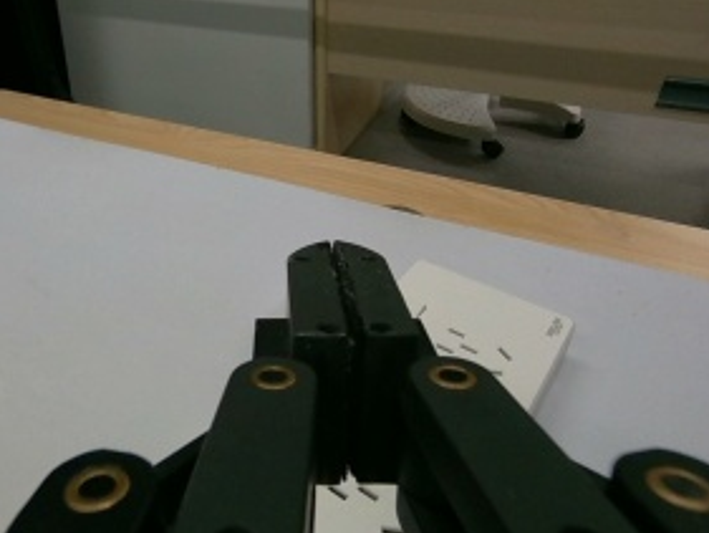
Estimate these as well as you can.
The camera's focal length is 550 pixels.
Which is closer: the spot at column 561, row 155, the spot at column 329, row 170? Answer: The spot at column 329, row 170.
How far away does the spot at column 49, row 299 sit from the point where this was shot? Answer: 305 mm.
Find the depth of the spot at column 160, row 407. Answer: 251 mm.
